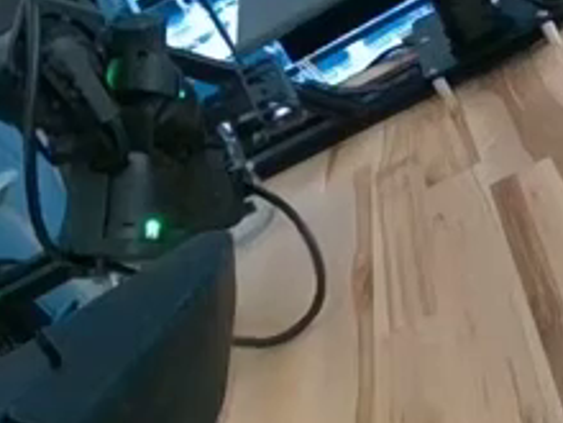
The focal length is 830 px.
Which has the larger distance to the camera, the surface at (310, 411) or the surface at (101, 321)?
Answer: surface at (310, 411)
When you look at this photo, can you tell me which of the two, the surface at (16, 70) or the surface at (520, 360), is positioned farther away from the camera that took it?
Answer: surface at (16, 70)
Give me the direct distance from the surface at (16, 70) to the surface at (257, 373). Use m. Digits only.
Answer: 0.223
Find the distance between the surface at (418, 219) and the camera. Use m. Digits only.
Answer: 0.563
